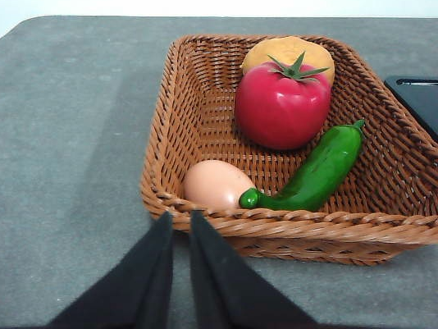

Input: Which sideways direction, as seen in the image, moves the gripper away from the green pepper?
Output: Left
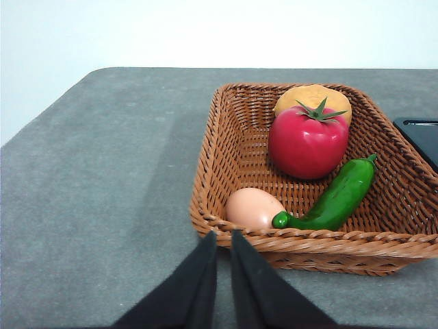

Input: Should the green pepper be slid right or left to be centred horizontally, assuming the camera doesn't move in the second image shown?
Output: Left
